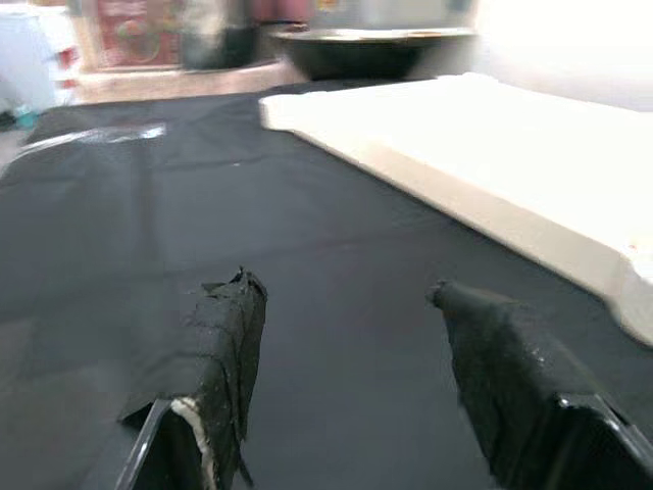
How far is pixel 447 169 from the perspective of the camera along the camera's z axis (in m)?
0.358

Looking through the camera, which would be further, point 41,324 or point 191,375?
point 41,324

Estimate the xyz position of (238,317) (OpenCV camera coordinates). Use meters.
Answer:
(-0.018, 0.014, 0.080)

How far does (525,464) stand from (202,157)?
46.5 cm

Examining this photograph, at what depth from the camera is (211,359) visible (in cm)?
6.7

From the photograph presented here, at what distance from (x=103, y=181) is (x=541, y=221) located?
39.4 cm

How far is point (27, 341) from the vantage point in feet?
0.748

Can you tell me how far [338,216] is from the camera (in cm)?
35.6

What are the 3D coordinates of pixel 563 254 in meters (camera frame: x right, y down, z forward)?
(0.152, 0.006, 0.273)

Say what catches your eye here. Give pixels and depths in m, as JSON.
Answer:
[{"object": "cloth", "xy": [337, 256], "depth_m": 0.302}]

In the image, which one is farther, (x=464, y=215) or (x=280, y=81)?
(x=280, y=81)

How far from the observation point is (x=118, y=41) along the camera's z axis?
0.944m

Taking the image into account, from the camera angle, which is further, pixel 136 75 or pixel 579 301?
pixel 136 75

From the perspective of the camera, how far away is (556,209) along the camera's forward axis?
292mm

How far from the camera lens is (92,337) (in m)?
0.231

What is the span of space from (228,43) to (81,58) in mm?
333

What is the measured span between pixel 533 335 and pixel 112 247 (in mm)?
308

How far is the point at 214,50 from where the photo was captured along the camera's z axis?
1009 mm
